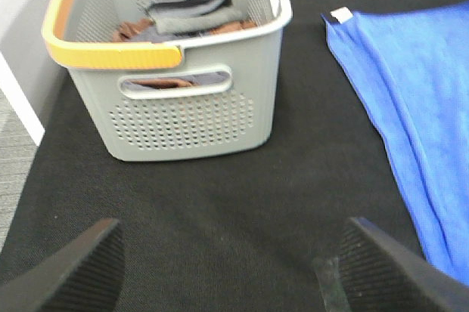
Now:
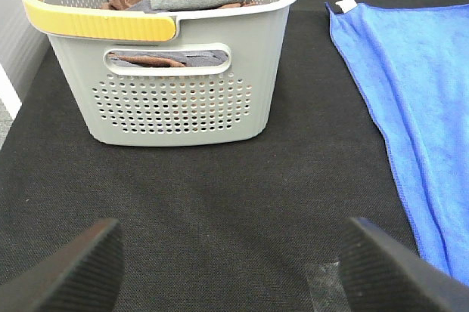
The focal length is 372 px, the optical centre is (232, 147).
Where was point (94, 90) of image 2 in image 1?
[111, 113]
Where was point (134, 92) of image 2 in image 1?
[147, 113]
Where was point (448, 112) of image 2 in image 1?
[443, 109]
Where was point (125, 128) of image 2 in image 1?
[140, 146]
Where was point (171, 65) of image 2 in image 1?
[179, 85]
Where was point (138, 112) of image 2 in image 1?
[151, 130]
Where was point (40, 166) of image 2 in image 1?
[66, 185]
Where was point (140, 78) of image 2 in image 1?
[152, 100]
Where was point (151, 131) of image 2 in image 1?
[164, 146]
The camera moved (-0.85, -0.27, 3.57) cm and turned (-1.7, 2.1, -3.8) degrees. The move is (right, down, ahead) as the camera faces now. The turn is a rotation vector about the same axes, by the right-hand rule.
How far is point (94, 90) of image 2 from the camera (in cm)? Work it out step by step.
In image 1: (111, 113)
Lens distortion: small
Without the rotation = (111, 113) rotated by (1.7, -2.1, 3.8) degrees = (98, 93)
Shift in x = 98 - 94 = 4 px, too small to triangulate
Depth by eye ≈ 39.8 cm
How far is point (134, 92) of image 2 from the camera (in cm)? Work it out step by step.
In image 1: (147, 113)
Lens distortion: small
Without the rotation = (147, 113) rotated by (1.7, -2.1, 3.8) degrees = (135, 95)
Shift in y = 95 - 92 = 3 px, too small to triangulate
Depth by eye ≈ 39.8 cm
